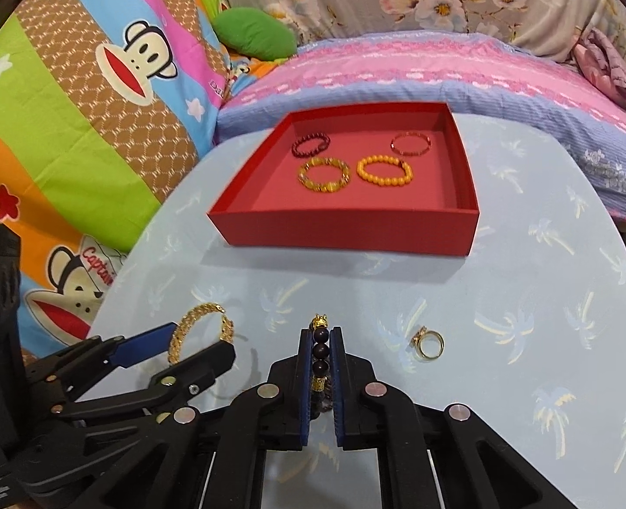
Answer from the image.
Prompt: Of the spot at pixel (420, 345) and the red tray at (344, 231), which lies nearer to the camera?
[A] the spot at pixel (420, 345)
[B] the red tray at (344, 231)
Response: [A] the spot at pixel (420, 345)

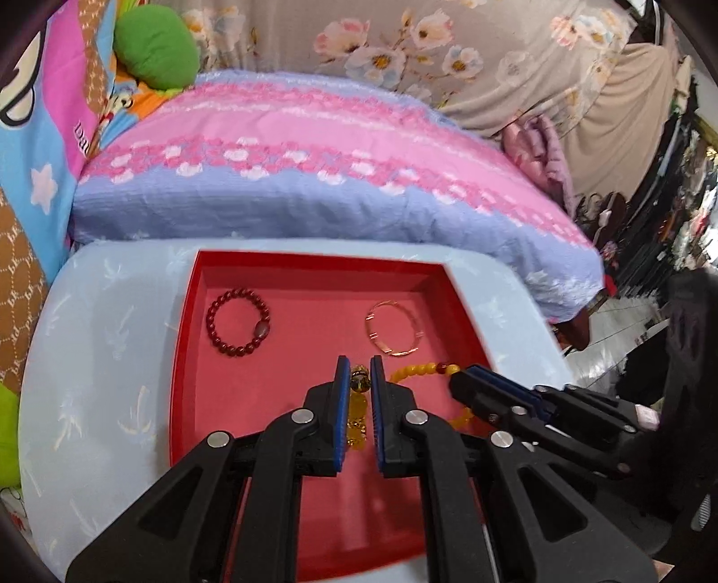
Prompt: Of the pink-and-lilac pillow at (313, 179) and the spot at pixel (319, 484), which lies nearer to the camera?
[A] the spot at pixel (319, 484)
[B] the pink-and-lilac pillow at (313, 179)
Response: [A] the spot at pixel (319, 484)

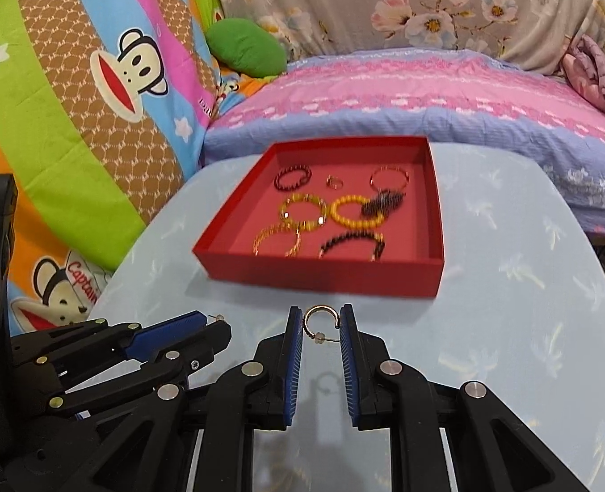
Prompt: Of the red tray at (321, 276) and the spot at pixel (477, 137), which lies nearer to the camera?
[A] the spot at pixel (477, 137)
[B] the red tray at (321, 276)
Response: [B] the red tray at (321, 276)

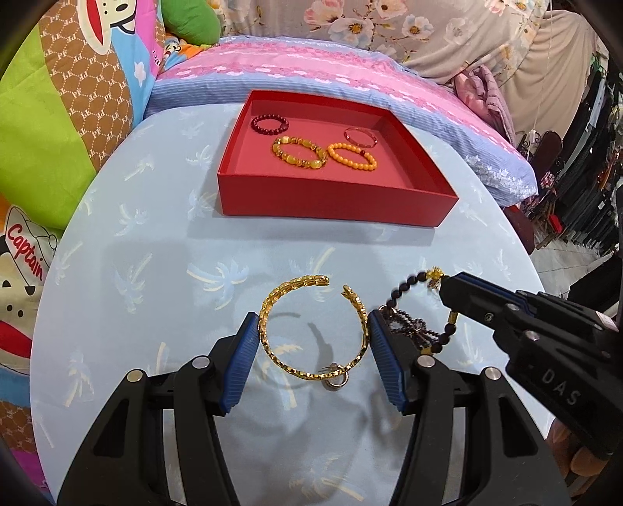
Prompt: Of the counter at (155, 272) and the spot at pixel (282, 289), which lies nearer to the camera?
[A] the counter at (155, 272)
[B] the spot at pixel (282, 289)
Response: [B] the spot at pixel (282, 289)

